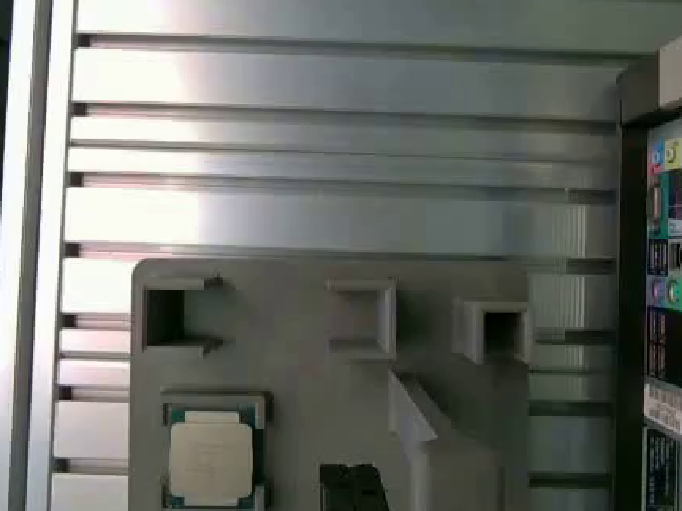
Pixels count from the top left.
### I'd like the distance from the camera to the cpu at (212, 451). Report lengths in m.
Around 0.328 metres.

### What's the camera depth reading for pixel (315, 459)? Report lengths in m.
Looks like 0.345 metres.

### Give the 3D distance separating the cpu at (212, 451) and pixel (524, 138). Report lengths in m.
Roughly 0.241 metres.

### How much is the distance from pixel (575, 19) to pixel (315, 459)? Report lengths in m.
About 0.287 metres.

### If you stretched a string from pixel (448, 215) straight to pixel (320, 399), how long would it be? Report lengths in m.
Around 0.124 metres, point to point.

### Estimate the real-world distance between pixel (306, 461) and pixel (545, 135). Report lengths in m.
I'd say 0.225 metres.

### For this image, determine the depth of pixel (448, 215). Report lengths in m.
The camera is 0.353 metres from pixel (448, 215).

